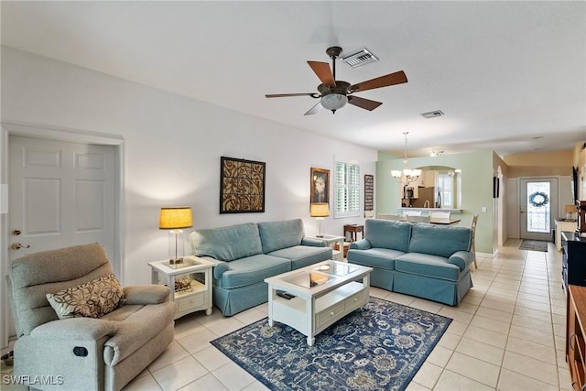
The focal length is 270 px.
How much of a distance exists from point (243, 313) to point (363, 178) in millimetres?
5329

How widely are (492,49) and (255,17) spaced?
2.17m

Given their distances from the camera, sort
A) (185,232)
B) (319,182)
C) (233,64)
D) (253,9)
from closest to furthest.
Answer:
1. (253,9)
2. (233,64)
3. (185,232)
4. (319,182)

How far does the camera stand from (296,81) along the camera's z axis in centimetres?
315

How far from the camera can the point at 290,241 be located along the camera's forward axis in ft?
15.5

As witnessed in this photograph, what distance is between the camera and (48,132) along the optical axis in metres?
2.67

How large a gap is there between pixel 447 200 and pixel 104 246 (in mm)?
9011

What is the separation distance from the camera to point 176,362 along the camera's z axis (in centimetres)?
229

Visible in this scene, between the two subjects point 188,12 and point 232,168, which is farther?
point 232,168

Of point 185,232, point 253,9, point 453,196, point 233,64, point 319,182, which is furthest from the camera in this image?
point 453,196

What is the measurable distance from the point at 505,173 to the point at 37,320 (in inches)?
447

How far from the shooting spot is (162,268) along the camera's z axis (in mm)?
2973

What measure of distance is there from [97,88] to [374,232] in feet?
14.6

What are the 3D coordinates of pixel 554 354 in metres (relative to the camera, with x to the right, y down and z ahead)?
(2.33, 1.42, 2.37)

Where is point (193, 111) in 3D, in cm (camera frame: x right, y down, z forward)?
(-142, -121, 381)

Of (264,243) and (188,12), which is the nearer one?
(188,12)

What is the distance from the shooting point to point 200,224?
3900mm

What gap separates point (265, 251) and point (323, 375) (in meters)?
2.33

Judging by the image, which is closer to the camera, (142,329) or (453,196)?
(142,329)

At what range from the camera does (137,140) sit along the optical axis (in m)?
3.26

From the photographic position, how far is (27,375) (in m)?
1.90

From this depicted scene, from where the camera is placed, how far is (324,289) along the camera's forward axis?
2654 millimetres

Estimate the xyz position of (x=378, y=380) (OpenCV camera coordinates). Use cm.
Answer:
(66, 144, 206)
